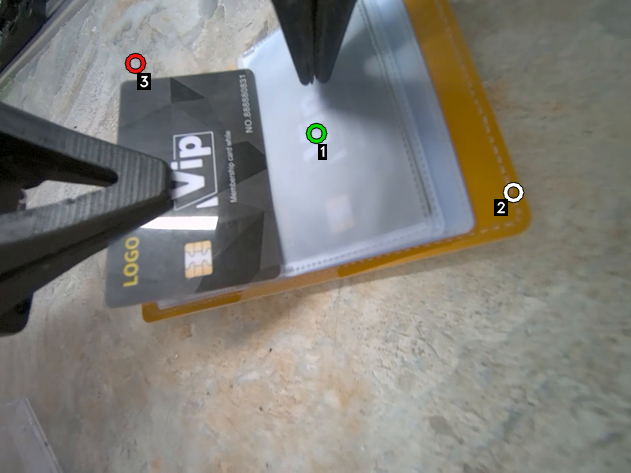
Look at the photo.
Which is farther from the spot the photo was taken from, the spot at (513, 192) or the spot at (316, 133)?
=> spot at (316, 133)
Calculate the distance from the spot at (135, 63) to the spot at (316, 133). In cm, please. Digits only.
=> 15.6
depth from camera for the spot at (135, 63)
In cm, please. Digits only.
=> 16.8
